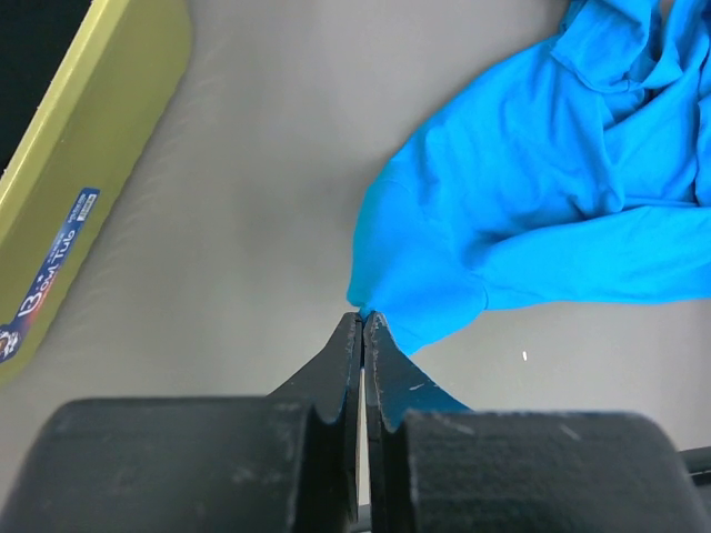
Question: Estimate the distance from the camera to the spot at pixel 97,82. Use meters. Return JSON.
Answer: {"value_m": 0.192}

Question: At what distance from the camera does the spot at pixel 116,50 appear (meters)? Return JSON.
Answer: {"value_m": 0.195}

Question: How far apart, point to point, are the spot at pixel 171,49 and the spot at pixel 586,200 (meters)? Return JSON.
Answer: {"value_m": 0.334}

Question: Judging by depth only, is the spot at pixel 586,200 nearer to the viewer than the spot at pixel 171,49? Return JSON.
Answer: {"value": false}

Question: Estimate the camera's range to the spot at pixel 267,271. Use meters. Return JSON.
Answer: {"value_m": 0.357}

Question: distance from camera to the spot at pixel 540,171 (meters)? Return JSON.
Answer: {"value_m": 0.364}

